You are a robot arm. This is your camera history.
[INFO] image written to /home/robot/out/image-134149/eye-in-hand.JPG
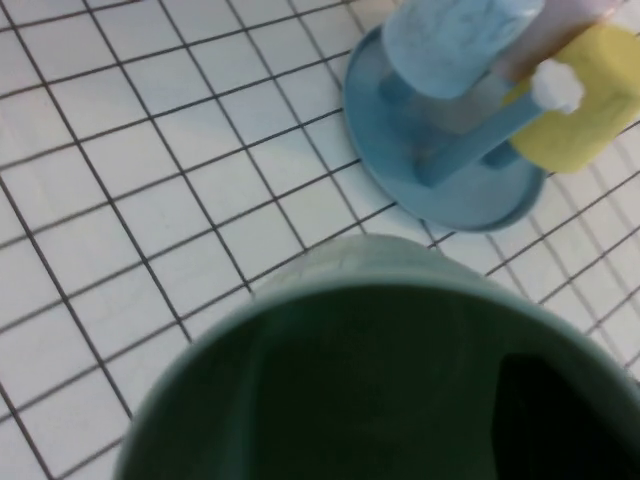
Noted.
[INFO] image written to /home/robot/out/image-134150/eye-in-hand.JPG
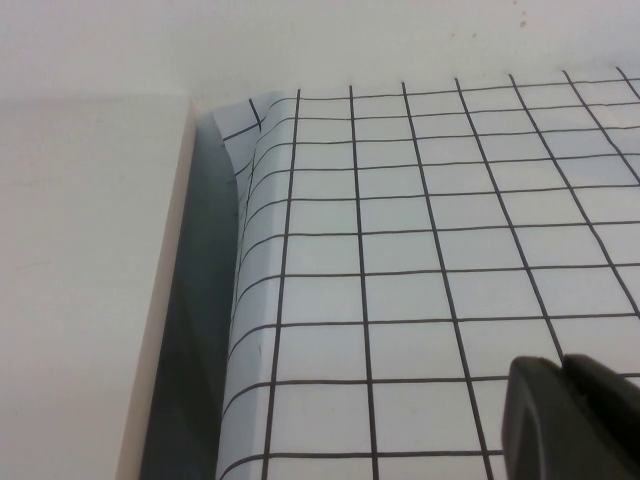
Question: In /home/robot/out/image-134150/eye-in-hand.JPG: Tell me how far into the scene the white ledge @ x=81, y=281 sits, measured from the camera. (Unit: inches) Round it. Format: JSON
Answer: {"answer_in": 16}

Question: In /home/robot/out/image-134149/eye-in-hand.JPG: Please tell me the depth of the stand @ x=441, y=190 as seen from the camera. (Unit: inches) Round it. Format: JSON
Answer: {"answer_in": 19}

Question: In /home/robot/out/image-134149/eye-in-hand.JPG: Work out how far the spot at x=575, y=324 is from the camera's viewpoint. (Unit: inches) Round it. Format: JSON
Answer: {"answer_in": 19}

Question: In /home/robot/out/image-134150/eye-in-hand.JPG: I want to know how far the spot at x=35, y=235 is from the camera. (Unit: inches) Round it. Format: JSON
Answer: {"answer_in": 17}

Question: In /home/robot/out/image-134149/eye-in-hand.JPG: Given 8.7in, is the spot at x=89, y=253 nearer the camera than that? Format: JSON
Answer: {"answer": false}

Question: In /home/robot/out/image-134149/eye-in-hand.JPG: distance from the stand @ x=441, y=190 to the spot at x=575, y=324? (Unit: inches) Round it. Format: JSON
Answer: {"answer_in": 6}

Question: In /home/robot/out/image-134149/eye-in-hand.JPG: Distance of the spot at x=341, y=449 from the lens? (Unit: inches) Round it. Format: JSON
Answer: {"answer_in": 7}

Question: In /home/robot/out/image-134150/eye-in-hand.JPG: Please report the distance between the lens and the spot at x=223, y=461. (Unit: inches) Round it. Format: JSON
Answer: {"answer_in": 12}

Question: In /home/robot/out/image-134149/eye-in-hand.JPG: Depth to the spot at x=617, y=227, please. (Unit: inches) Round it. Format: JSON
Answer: {"answer_in": 21}

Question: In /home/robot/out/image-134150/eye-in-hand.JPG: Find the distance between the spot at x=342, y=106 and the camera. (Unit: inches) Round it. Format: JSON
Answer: {"answer_in": 22}

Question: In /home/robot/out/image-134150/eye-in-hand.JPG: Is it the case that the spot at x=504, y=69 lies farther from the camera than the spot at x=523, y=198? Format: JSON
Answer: {"answer": true}

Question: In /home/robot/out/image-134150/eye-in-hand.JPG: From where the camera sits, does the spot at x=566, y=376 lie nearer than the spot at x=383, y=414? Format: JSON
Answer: {"answer": true}

